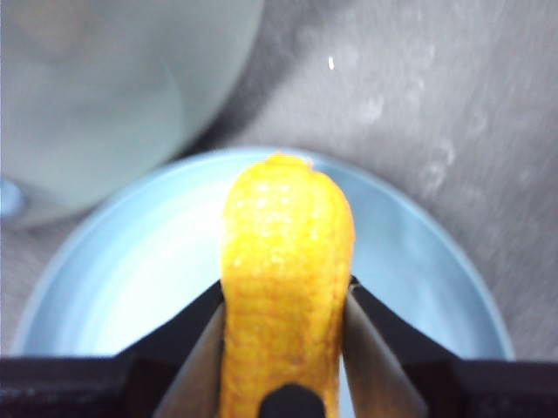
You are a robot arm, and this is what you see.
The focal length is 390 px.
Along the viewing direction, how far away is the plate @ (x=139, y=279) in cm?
Estimated at 19.1 centimetres.
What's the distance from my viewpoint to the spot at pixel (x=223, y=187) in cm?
The spot at pixel (x=223, y=187) sits about 18.6 centimetres away.
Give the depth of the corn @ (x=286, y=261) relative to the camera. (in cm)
Close to 9.8 centimetres.
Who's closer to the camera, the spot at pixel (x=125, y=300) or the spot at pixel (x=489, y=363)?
the spot at pixel (x=489, y=363)
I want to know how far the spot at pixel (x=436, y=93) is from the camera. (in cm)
It's about 19.6 centimetres away.
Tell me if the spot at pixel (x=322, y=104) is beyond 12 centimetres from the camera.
yes
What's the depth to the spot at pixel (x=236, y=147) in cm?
The depth is 20.5 centimetres.
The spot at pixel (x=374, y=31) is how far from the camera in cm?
Somewhere near 21.0 centimetres.
